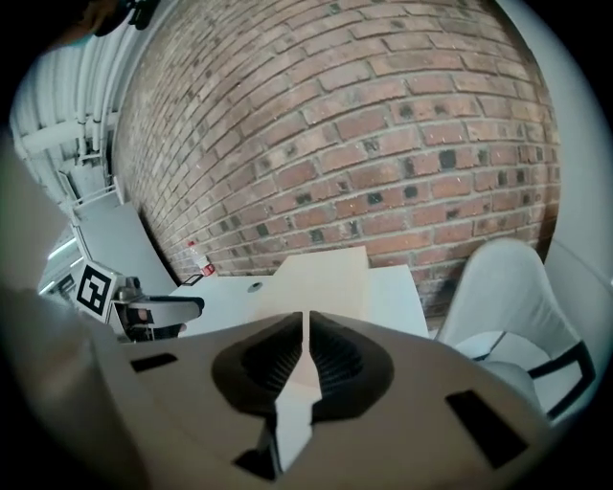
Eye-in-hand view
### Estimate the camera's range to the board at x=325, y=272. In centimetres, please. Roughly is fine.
33

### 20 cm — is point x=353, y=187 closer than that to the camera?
No.

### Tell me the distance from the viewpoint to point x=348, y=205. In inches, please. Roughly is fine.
13

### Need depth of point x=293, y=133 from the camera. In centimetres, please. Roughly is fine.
30

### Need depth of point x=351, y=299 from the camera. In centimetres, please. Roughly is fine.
24

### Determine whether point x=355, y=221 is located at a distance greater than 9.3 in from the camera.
Yes.

